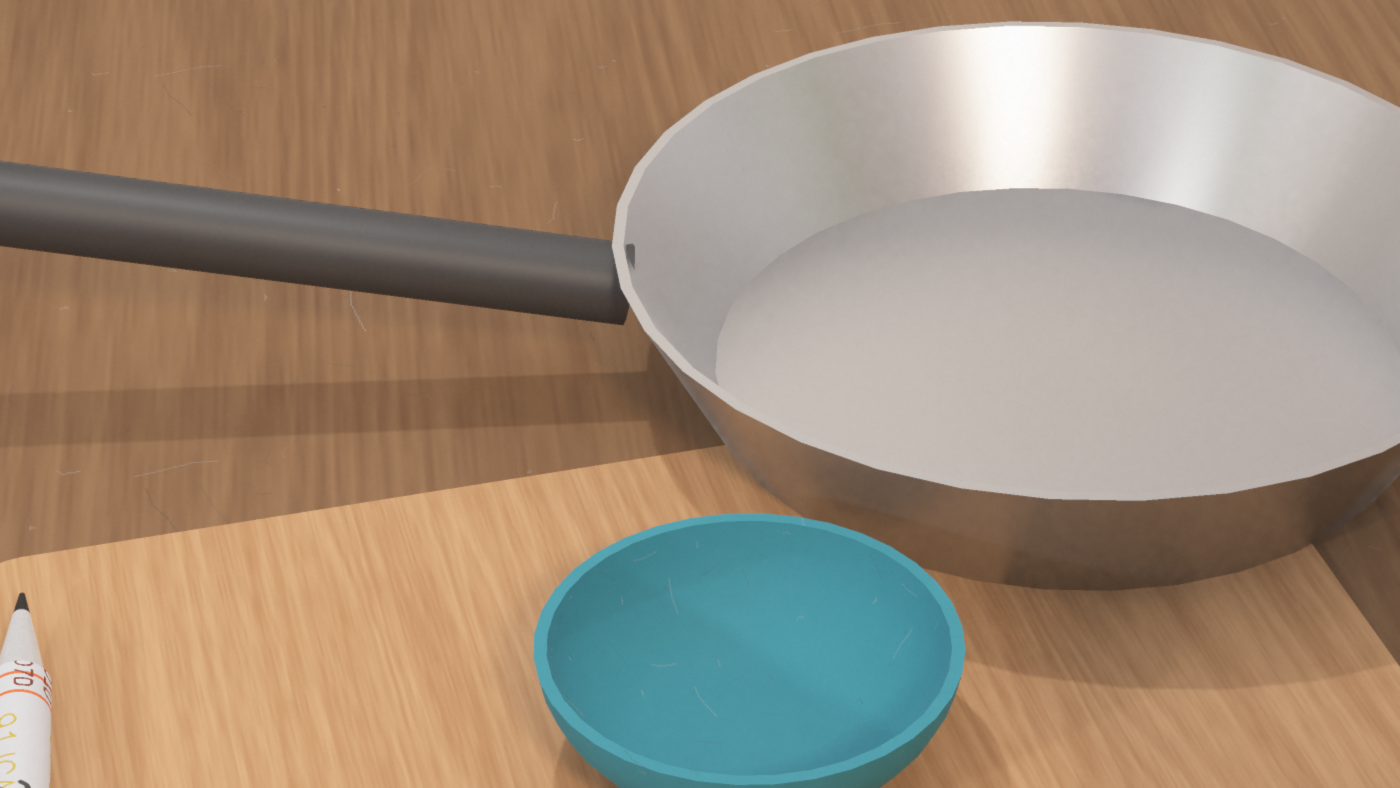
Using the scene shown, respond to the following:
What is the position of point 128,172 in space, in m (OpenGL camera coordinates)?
(-0.173, 0.067, -0.947)

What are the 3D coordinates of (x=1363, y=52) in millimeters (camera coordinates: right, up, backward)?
(213, 110, -1004)

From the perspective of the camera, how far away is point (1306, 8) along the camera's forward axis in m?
1.030

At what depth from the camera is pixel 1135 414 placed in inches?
32.54

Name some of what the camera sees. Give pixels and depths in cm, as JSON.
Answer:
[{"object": "pan", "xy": [946, 289], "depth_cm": 87.8}]

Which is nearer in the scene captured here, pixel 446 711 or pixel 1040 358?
pixel 446 711

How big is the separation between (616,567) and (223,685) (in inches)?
3.87

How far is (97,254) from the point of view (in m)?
0.804

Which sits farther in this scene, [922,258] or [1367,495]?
[922,258]

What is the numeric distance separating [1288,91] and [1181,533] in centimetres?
20.3

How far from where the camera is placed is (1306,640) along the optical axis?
754 millimetres

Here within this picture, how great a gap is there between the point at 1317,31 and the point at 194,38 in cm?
36.5

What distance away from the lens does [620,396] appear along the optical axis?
2.772ft

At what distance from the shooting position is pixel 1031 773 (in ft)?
2.345

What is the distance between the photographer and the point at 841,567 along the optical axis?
74.0 centimetres

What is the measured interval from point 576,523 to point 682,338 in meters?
0.064

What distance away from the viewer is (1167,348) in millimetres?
853
